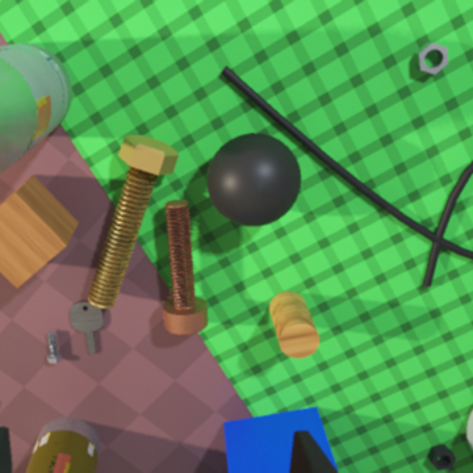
the block forward distance from tips along the gripper's pointing direction (centimeters): 25
left/right shift for the block (centimeters): left: 8
fingertips nearer the key or the bolt located at (129, 213): bolt
